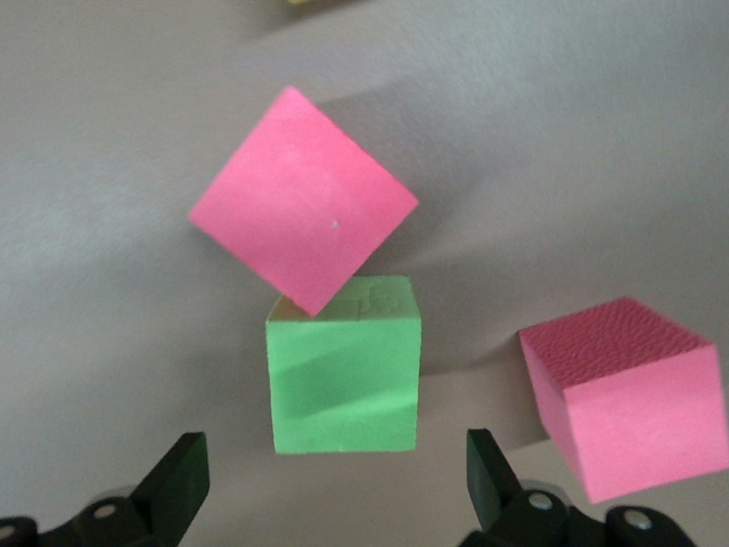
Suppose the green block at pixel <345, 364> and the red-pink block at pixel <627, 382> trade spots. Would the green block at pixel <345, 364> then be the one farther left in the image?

no

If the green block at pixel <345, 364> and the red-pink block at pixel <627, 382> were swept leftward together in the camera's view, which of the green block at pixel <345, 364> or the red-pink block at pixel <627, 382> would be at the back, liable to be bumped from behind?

the red-pink block

